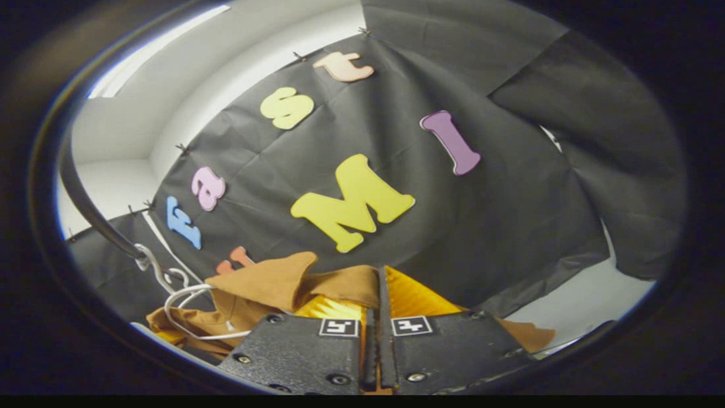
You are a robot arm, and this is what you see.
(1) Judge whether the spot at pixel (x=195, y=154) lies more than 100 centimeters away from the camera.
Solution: no
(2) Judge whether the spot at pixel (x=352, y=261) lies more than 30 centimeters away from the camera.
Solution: yes
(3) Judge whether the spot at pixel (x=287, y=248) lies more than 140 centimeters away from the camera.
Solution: no
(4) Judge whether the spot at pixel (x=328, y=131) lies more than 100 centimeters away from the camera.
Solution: no
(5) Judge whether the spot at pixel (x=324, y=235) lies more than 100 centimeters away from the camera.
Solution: no
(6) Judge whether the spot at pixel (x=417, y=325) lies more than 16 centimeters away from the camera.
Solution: no
